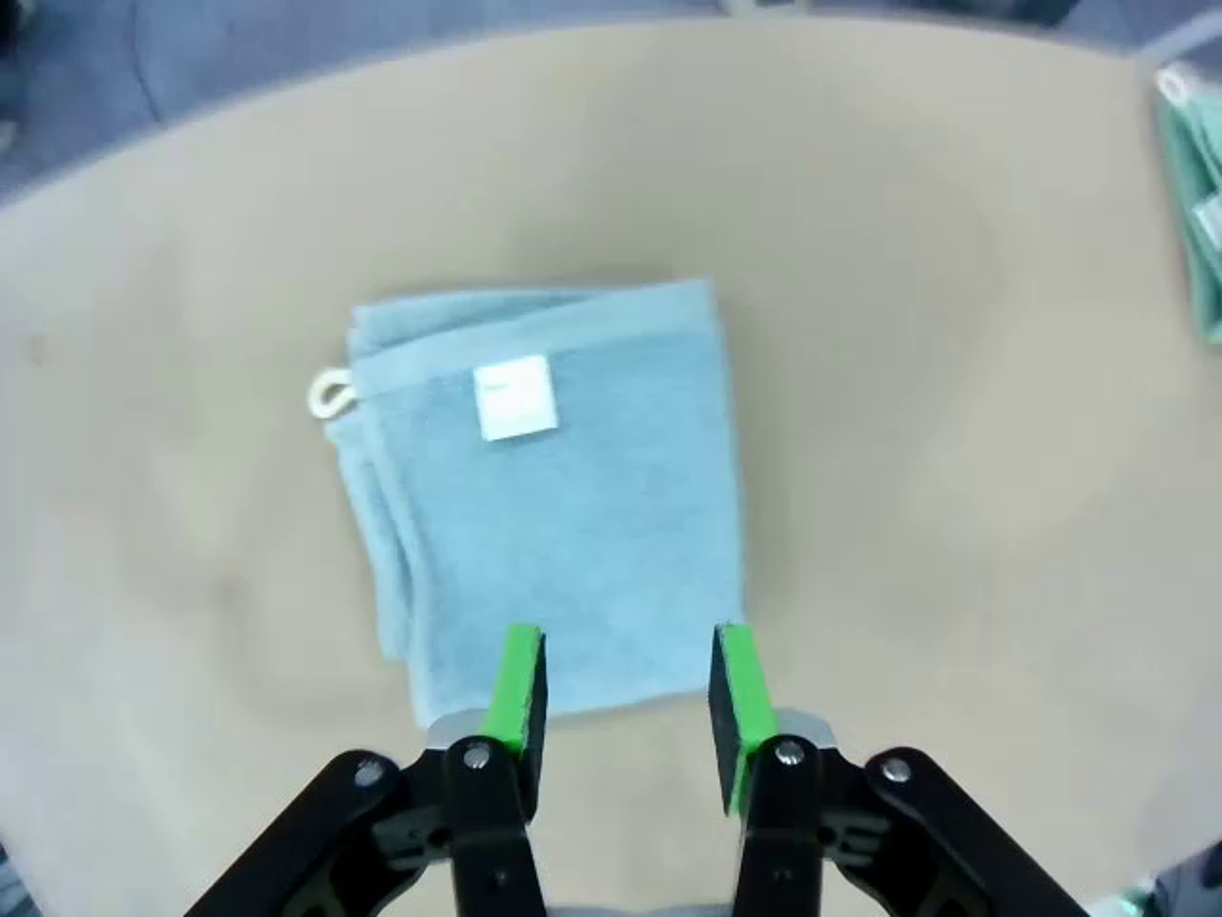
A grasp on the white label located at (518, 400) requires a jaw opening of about 4cm.
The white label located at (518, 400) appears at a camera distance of 29cm.
